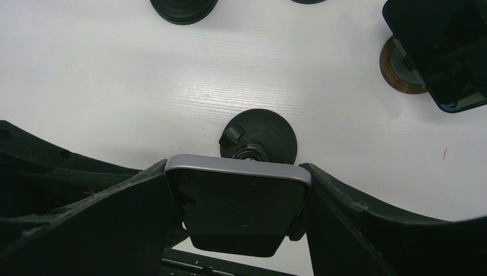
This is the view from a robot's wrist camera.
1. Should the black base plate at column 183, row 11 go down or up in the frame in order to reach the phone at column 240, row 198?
down
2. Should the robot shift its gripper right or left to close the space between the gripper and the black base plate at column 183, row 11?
left
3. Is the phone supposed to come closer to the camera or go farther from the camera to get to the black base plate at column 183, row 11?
farther
